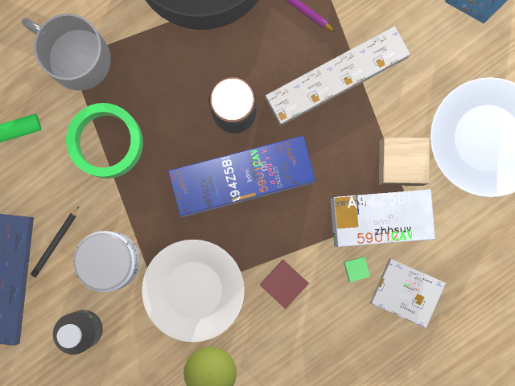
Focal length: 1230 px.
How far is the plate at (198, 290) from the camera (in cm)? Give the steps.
Real size ≈ 14.0 cm
Endpoints: (142, 290), (244, 290)
Size in the image = 244 - 142 = 102 px
Depth = focal length × real size / size in the image = 1230 × 14.0 / 102 = 168.8 cm
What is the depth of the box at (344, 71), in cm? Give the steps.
Real size ≈ 20.3 cm
Endpoints: (272, 111), (402, 41)
Size in the image = √((402 - 272)² + (111 - 41)²) = 148 px
Depth = focal length × real size / size in the image = 1230 × 20.3 / 148 = 168.7 cm
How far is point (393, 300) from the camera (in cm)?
167.4
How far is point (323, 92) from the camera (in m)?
1.677
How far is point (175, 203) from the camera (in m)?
1.705
